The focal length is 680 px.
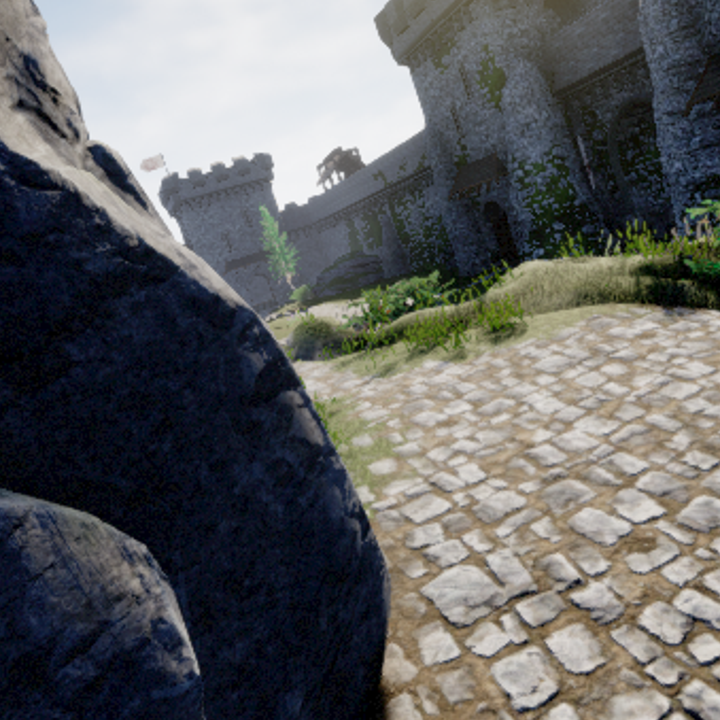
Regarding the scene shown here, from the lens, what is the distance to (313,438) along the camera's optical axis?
9.94 feet

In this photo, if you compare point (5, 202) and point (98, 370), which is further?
point (98, 370)

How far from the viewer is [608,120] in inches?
1190

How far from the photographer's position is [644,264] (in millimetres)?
9531

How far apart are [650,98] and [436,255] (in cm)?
2846

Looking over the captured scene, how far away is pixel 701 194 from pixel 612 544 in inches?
830

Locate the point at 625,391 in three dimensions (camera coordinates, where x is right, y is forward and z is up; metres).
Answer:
(2.69, 6.63, -0.31)

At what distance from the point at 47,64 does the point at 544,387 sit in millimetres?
5933

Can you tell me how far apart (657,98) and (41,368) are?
24932 millimetres

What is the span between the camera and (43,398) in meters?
2.02

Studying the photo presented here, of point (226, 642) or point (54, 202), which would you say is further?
point (226, 642)

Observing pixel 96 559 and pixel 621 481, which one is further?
pixel 621 481

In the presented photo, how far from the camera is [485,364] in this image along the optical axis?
8581mm

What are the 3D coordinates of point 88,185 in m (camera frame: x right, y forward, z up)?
(-0.84, 2.27, 0.57)

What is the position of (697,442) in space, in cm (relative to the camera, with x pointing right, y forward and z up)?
(278, 537, -68)

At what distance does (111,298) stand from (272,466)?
907 millimetres

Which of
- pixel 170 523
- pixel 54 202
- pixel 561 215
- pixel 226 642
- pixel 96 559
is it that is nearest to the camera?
pixel 96 559

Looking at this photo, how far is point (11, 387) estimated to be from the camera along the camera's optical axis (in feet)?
6.43

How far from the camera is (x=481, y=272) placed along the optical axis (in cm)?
3981

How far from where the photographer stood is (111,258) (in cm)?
226

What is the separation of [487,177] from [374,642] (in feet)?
111

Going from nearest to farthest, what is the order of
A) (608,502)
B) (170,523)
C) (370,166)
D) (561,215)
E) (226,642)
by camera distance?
(170,523), (226,642), (608,502), (561,215), (370,166)

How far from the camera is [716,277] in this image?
8.84 metres
